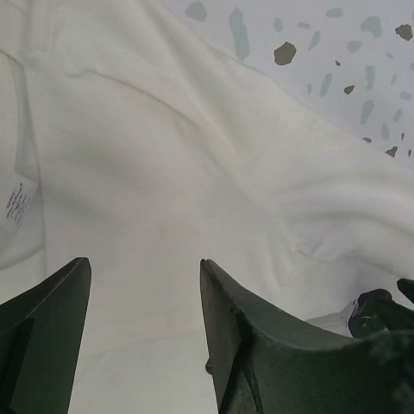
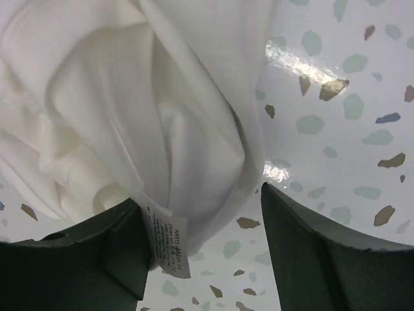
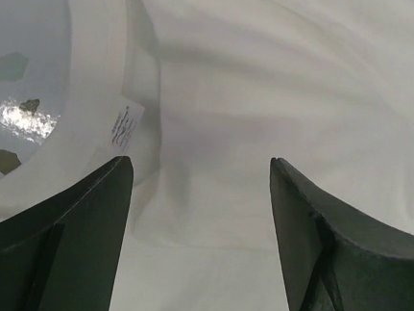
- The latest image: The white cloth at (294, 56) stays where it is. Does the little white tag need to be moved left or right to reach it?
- right
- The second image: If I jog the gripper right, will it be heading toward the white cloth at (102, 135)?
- no
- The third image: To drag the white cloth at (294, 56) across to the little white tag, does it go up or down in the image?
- down
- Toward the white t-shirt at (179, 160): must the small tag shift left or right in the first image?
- right
